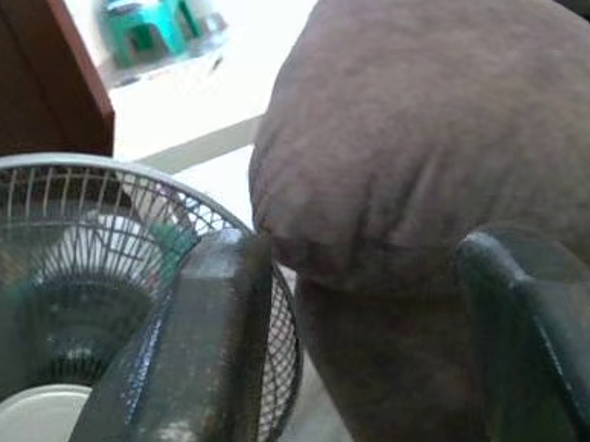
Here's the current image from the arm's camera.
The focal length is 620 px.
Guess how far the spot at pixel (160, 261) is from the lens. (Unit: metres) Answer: 0.464m.
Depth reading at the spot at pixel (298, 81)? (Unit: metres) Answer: 0.387m.
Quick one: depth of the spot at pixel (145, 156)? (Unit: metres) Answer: 0.978m.
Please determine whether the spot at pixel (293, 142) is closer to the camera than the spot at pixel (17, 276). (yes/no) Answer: Yes.
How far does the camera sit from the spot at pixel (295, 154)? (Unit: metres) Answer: 0.325m.
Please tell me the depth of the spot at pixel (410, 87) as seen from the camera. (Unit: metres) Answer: 0.319m.
